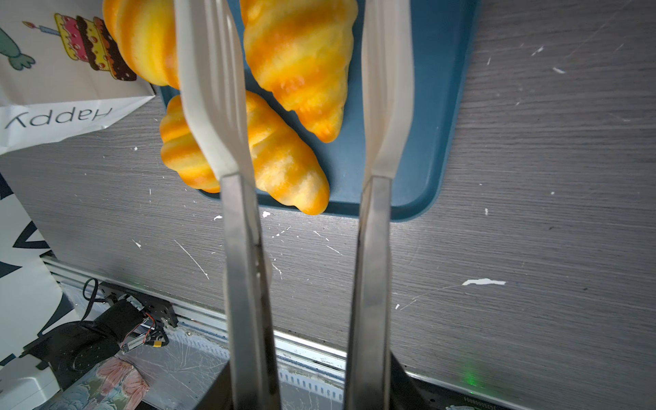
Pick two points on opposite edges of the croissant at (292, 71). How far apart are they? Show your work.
True size ~ 6.7 cm
Edges: (251, 71), (347, 71)
Size in pixels = 347 - 251 = 96 px
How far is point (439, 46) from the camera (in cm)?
15.5
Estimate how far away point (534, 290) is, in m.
0.210
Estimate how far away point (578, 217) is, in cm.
17.5
